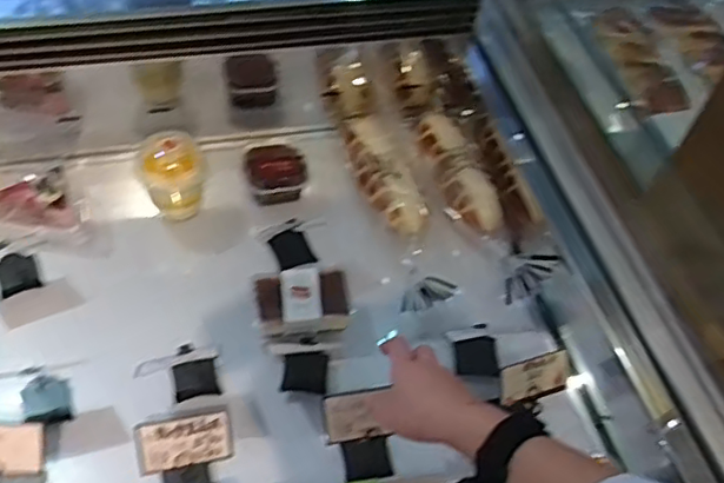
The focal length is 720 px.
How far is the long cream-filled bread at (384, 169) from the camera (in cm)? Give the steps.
Endpoints: (347, 119), (419, 234)
True size ≈ 18.4 cm
Size in pixels = sqrt((419 - 347)^2 + (234 - 119)^2) = 136 px
Distance = focal length * true size / size in pixels = 720 * 18.4 / 136 = 97.4 cm
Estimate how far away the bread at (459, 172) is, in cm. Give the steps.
Endpoints: (423, 114), (494, 234)
True size ≈ 19.2 cm
Size in pixels = sqrt((494 - 423)^2 + (234 - 114)^2) = 139 px
Distance = focal length * true size / size in pixels = 720 * 19.2 / 139 = 99.5 cm
